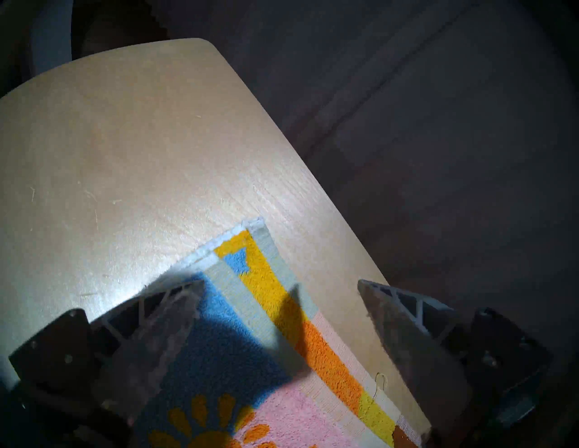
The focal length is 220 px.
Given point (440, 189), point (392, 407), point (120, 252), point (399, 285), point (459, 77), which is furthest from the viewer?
point (399, 285)

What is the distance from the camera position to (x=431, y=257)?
76.6cm

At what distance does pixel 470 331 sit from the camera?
0.053 m

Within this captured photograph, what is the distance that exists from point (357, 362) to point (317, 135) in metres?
0.798

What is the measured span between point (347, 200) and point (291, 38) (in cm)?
64.4

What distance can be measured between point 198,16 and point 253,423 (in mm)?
1460

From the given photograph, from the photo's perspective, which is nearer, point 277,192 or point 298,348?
point 298,348

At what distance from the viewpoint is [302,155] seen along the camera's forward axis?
94.2 centimetres

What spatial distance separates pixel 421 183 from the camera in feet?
2.201

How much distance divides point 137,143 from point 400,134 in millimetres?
702

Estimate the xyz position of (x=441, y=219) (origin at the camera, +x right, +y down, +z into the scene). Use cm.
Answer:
(51.2, -1.2, 67.7)

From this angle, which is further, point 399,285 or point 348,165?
point 399,285

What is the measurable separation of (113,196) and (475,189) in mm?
802

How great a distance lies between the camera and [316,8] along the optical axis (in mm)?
585

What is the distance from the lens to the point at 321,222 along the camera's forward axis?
0.819ft

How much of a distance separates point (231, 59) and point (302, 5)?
44.4 centimetres

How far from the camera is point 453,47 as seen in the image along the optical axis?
430 millimetres

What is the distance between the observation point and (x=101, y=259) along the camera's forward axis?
0.444ft

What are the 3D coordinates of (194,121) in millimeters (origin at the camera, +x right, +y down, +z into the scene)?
(-91, -101, 209)

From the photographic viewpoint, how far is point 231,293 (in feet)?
0.470

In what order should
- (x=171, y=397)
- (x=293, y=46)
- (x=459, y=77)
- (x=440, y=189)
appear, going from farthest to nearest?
1. (x=293, y=46)
2. (x=440, y=189)
3. (x=459, y=77)
4. (x=171, y=397)

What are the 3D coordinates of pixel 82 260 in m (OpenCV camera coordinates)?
(-0.139, 0.025, 0.129)

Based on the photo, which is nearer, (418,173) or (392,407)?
(392,407)
